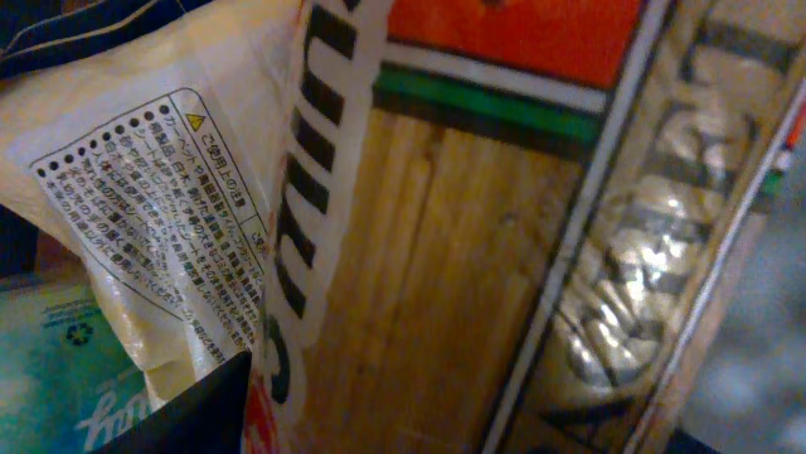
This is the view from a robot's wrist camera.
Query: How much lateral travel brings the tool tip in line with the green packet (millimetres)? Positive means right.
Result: -66
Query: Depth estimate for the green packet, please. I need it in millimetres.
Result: 83
